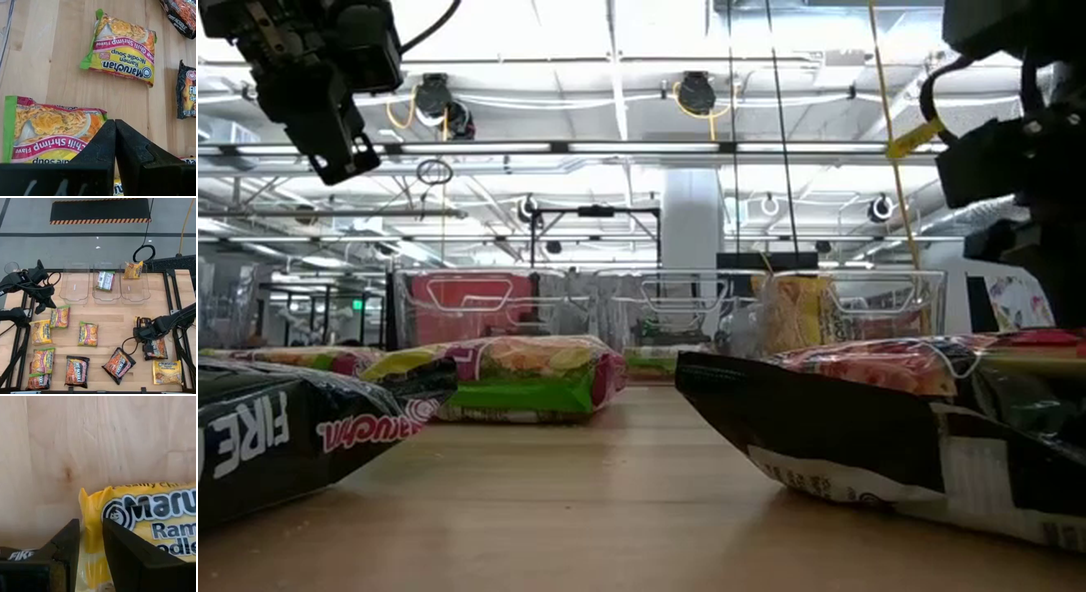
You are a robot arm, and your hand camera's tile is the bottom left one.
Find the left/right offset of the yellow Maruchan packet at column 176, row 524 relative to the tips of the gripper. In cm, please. 4.8 centimeters to the right, more or less.
